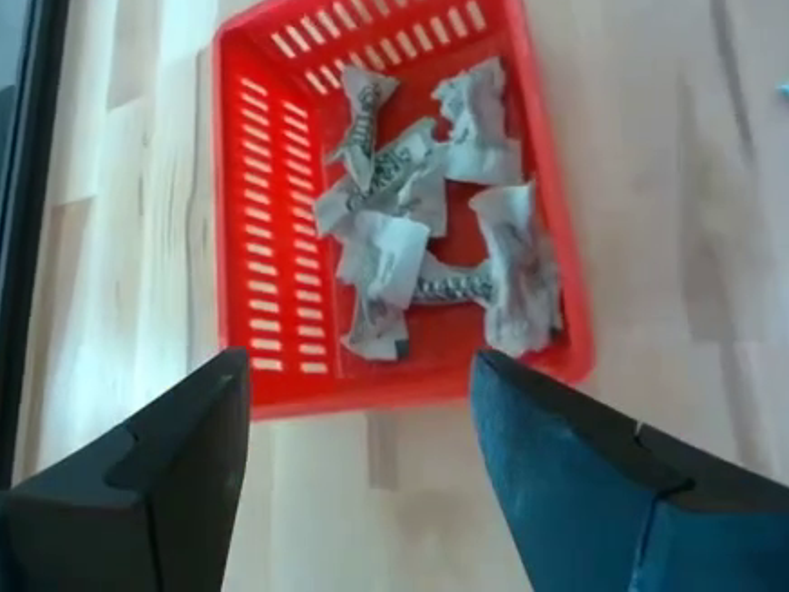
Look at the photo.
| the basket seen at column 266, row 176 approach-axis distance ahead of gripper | 13cm |
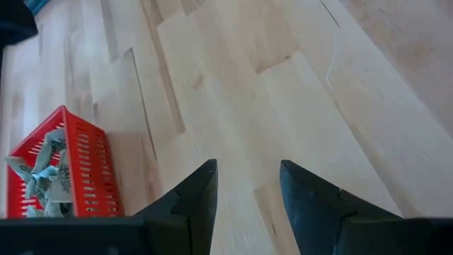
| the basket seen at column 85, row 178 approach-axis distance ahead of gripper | 9cm |
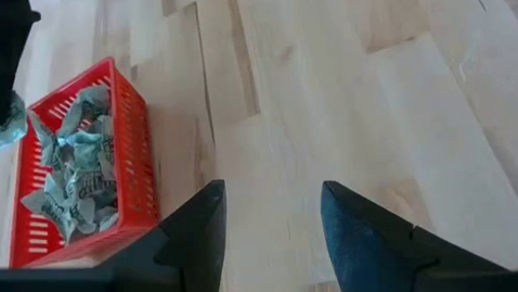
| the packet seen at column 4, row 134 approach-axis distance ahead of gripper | 11cm |
